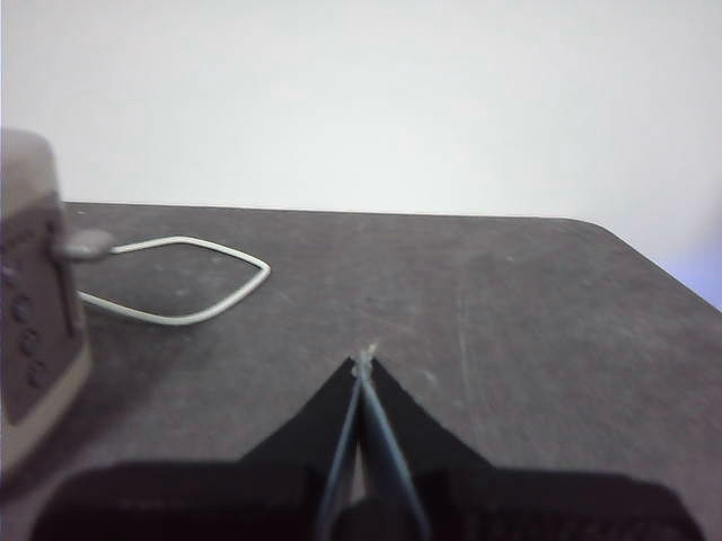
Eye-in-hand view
### How far is the point at (257,88) to the point at (494,56) in mm?
324 millimeters.

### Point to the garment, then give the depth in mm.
I'd need a view that shows the garment, and this one doesn't.

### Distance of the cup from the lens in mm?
I'd need a view that shows the cup, and this one doesn't.

### Farther one, the point at (666,267) or the point at (590,56)?
The point at (666,267).

### Point to a toaster, then give the depth in mm.
(34,327), 279 millimeters

